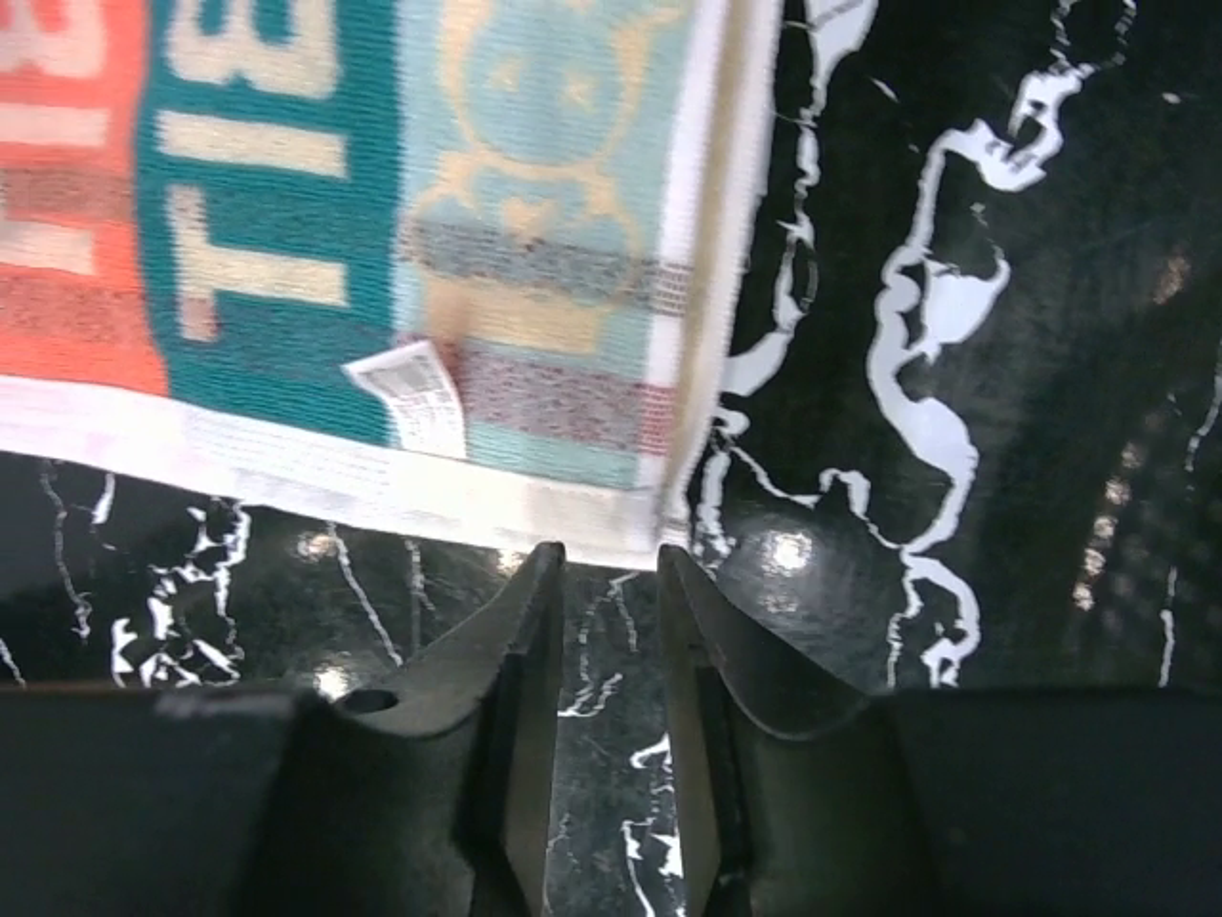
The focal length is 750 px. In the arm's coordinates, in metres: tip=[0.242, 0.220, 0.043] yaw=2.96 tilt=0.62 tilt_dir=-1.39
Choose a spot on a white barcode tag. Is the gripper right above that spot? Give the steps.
White barcode tag: at (409, 381)
Going straight down, the gripper lands at: (640, 514)
Error right in the image ≈ -0.051 m
Error up in the image ≈ 0.031 m
Image right, in the arm's axes = (cos(yaw), sin(yaw)) = (cos(2.96), sin(2.96)) = (-0.984, 0.181)
Image up, in the arm's axes = (-sin(yaw), cos(yaw)) = (-0.181, -0.984)
Move = error right · image right + error up · image up = -0.051 · (-0.984, 0.181) + 0.031 · (-0.181, -0.984) = (0.045, -0.040) m
New position = tip + move = (0.242, 0.220) + (0.045, -0.040) = (0.287, 0.180) m
Distance to move = √(0.045² + (-0.040)²) = 0.060 m
Lined up (within 0.02 m)? 0.060 ≥ 0.02, so no
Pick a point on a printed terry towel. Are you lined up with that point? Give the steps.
Printed terry towel: at (371, 262)
Going straight down, the gripper lands at: (640, 514)
Error right in the image ≈ -0.059 m
Error up in the image ≈ 0.057 m
Image right, in the arm's axes = (cos(yaw), sin(yaw)) = (cos(2.96), sin(2.96)) = (-0.984, 0.181)
Image up, in the arm's axes = (-sin(yaw), cos(yaw)) = (-0.181, -0.984)
Move = error right · image right + error up · image up = -0.059 · (-0.984, 0.181) + 0.057 · (-0.181, -0.984) = (0.048, -0.067) m
New position = tip + move = (0.242, 0.220) + (0.048, -0.067) = (0.290, 0.153) m
Distance to move = √(0.048² + (-0.067)²) = 0.082 m
Lined up (within 0.02 m)? 0.082 ≥ 0.02, so no
